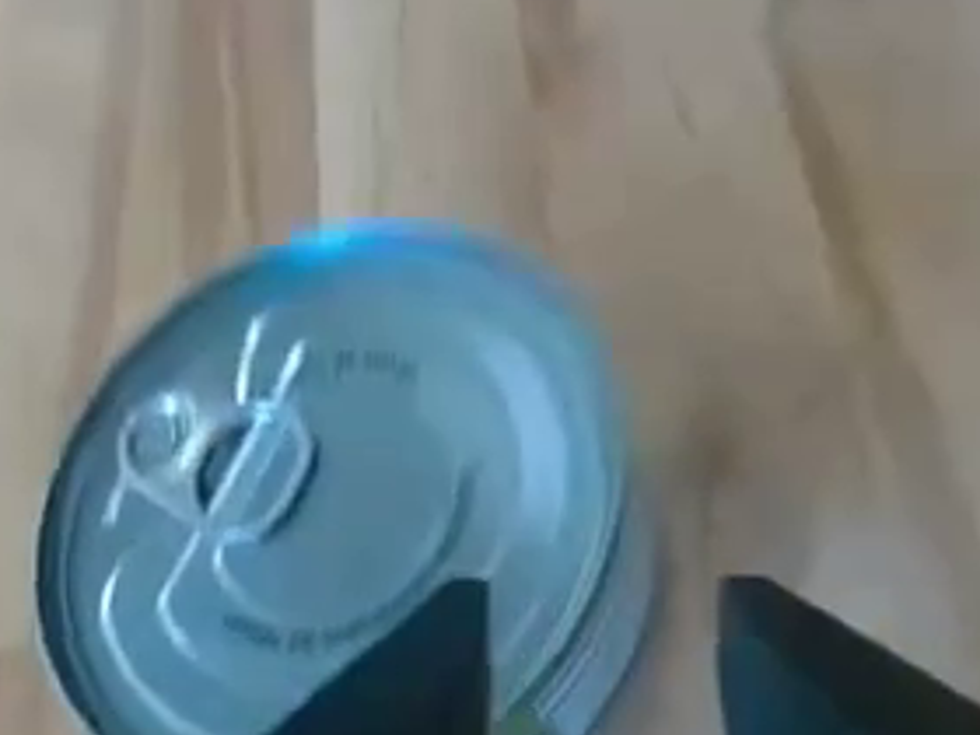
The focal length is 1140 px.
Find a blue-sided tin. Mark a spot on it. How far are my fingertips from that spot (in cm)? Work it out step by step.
Where the fingertips would meet: at (619, 636), depth ~ 11.0 cm
Blue-sided tin: at (348, 446), depth ~ 15.4 cm
Ahead = object depth - fingertip depth = 15.4 - 11.0 = 4.4 cm
Right of the fingertips ~ -3.3 cm
Down from the fingertips ~ -1.8 cm
Distance = sqrt(ahead**2 + right**2 + down**2) = sqrt(4.4**2 + (-3.3)**2 + (-1.8)**2) = 5.8 cm
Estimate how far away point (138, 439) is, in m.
0.160
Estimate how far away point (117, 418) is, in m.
0.163
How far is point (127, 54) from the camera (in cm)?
26.2
